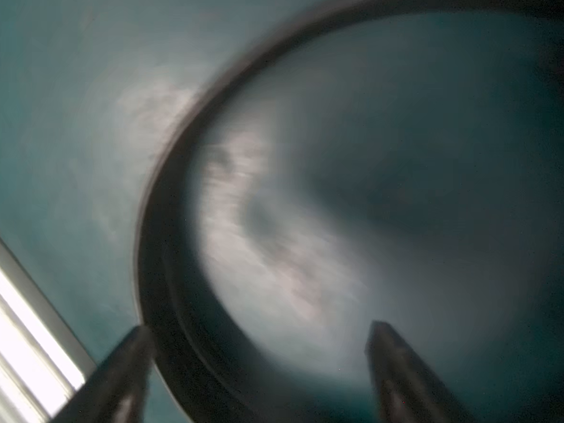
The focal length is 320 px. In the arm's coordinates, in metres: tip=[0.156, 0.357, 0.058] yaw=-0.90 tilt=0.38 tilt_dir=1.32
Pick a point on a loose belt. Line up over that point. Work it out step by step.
Loose belt: pixel (158, 240)
Where the gripper would land: (275, 269)
Gap right in the image ≈ -0.055 m
Gap up in the image ≈ 0.009 m
Image right, in the arm's axes = (cos(yaw), sin(yaw)) = (cos(-0.90), sin(-0.90)) = (0.622, -0.783)
Image up, in the arm's axes = (-sin(yaw), cos(yaw)) = (0.783, 0.622)
Move = gap right × image right + gap up × image up = -0.055 × (0.622, -0.783) + 0.009 × (0.783, 0.622) = (-0.027, 0.049) m
Goal = tip + move = (0.156, 0.357) + (-0.027, 0.049) = (0.129, 0.406) m
Distance to move = √((-0.027)² + 0.049²) = 0.056 m
Lined up before moving (within 0.02 m)? 0.056 ≥ 0.02, so no
